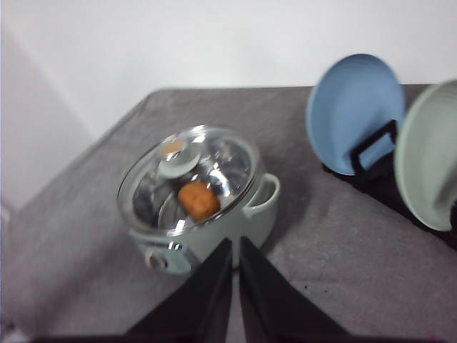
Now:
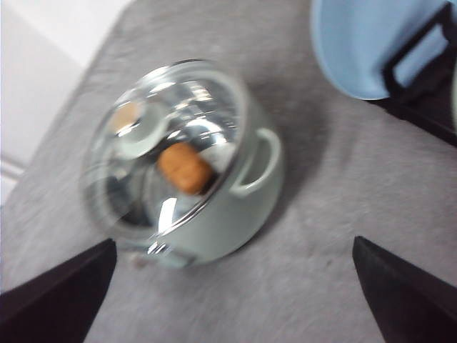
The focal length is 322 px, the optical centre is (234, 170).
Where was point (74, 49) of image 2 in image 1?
[88, 118]
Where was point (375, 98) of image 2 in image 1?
[345, 173]
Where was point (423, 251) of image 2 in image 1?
[377, 282]
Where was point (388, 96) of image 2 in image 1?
[354, 174]
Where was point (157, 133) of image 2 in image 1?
[189, 166]
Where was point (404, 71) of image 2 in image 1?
[366, 158]
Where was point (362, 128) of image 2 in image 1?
[335, 195]
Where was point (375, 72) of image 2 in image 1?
[346, 157]
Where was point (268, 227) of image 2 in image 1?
hidden
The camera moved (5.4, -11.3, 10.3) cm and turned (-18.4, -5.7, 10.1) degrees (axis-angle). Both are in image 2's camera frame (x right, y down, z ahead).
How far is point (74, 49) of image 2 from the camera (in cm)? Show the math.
In image 1: (88, 118)
Lens distortion: small
With the camera's turn undone = (88, 118) rotated by (18.4, 5.7, -10.1) degrees = (97, 34)
Shift in x = 97 - 74 = 23 px
Pixels from centre = 97 - 234 = -137 px
Depth = (focal length * move right - pixels from centre * move ahead) / shift = (322 * 5.4 - (-137) * 10.3) / 23 = (1738.8 - (-1411.1)) / 23 = 3149.9 / 23 = 137.0 cm
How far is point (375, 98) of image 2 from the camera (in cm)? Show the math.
In image 1: (345, 173)
Lens distortion: small
With the camera's turn undone = (345, 173) rotated by (18.4, 5.7, -10.1) degrees = (380, 39)
Shift in y = 39 - 98 = -59 px
Pixels from centre = 39 - 170 = -131 px
Depth = (focal length * move down - pixels from centre * move ahead) / shift = (322 * (-11.3) - (-131) * 10.3) / (-59) = (-3638.6 - (-1349.3)) / (-59) = -2289.3 / (-59) = 38.8 cm
